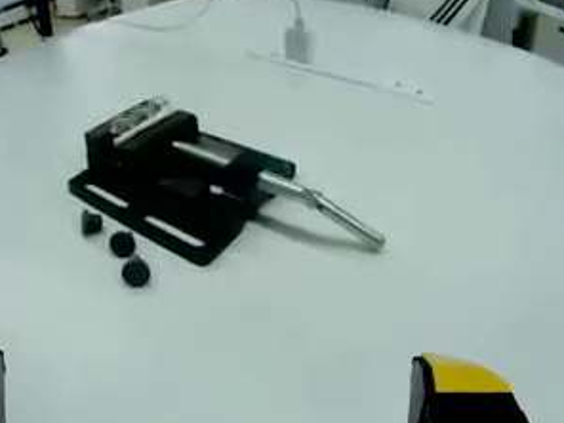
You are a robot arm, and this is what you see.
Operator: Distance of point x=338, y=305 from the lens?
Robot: 24.2 cm
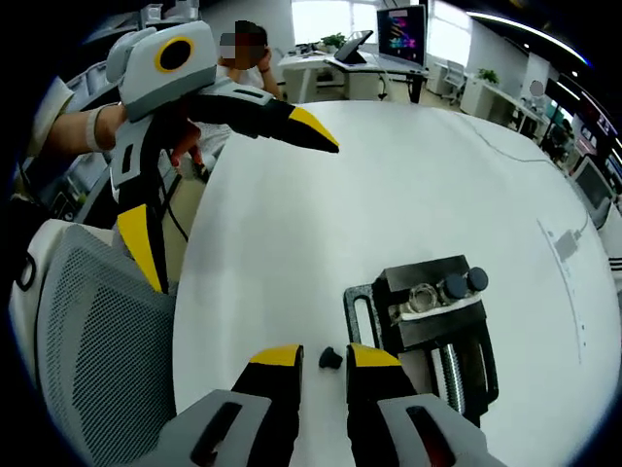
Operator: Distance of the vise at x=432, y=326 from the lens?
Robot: 11.6 cm
